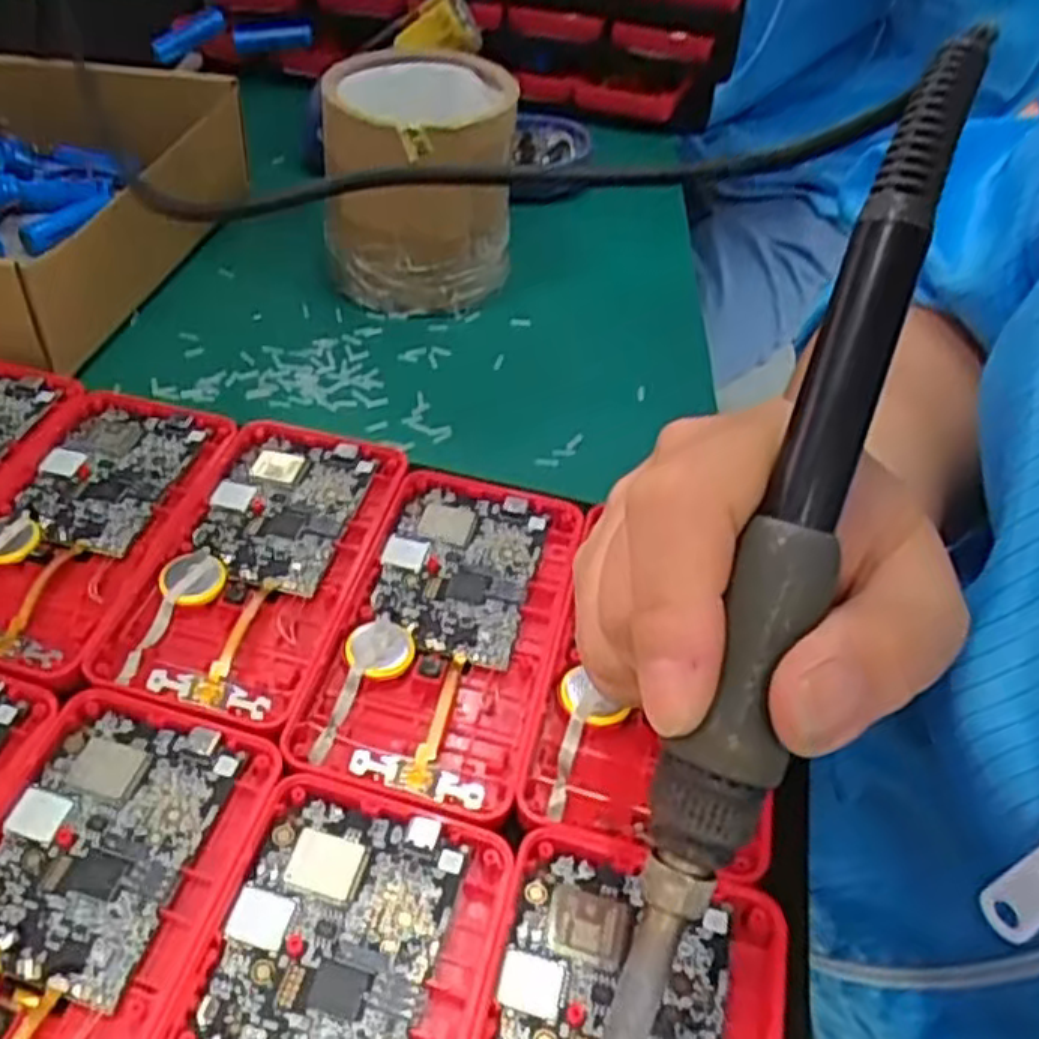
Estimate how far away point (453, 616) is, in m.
0.28
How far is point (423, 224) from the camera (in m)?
0.39
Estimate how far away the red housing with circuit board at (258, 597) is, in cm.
30.0
